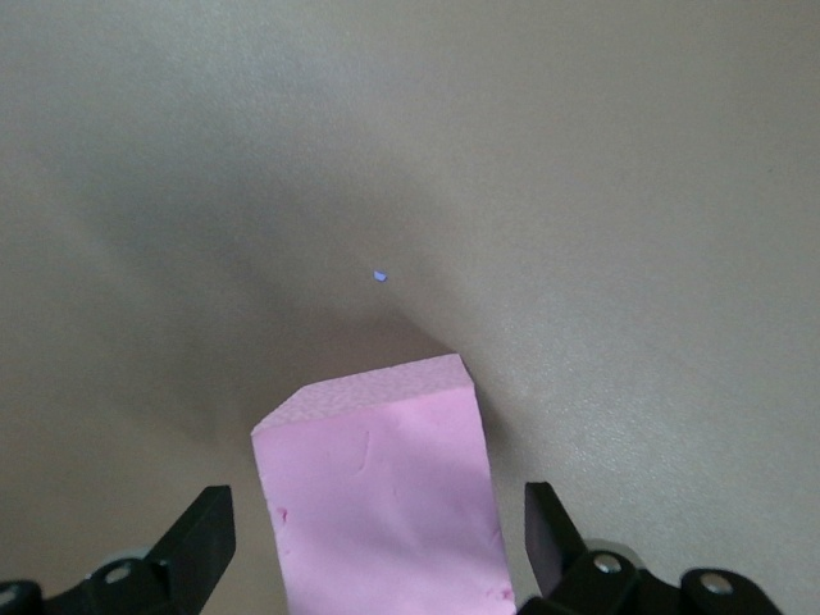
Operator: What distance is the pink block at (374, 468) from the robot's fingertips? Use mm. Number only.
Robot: 40
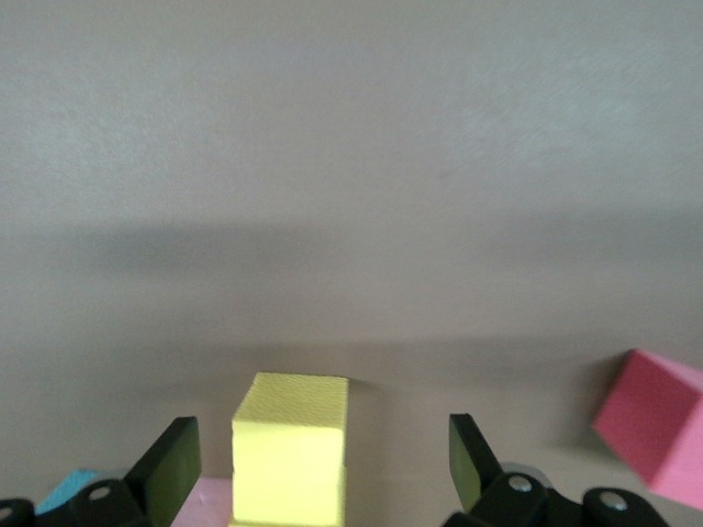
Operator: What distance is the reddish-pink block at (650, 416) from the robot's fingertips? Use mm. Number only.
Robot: 194
